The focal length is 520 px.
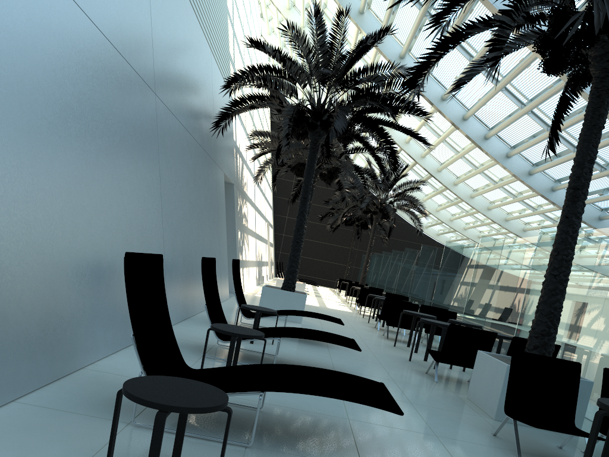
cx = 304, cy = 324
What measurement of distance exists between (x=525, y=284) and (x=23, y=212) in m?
8.63

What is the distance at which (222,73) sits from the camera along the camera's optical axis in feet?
44.5

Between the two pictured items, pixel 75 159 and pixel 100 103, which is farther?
pixel 100 103

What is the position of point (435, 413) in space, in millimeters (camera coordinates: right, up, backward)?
(1408, -958, -5594)

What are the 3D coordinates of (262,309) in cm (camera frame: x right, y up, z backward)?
(-63, 24, -785)

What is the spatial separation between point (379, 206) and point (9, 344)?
22363mm

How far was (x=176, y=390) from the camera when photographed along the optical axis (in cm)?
277

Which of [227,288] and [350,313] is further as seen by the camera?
[350,313]

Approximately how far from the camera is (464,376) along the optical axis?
8525 mm

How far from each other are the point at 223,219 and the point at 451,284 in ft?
20.8

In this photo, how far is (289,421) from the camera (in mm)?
4319

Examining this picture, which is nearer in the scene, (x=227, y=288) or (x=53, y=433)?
(x=53, y=433)

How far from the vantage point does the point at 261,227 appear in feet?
82.6

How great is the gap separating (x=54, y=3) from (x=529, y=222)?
74.6ft

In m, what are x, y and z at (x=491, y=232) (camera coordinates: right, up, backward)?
(10.15, 5.03, -28.13)

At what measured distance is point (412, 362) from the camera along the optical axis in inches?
353

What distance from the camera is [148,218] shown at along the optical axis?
6757 mm

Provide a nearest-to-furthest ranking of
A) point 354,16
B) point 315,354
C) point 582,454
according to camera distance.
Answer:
point 582,454
point 315,354
point 354,16

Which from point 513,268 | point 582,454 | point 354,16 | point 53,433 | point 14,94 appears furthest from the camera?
point 354,16

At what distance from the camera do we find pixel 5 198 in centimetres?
351

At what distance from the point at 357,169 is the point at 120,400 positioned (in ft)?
50.1

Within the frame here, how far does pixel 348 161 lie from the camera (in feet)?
51.8

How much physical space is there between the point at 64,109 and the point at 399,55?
1516 cm
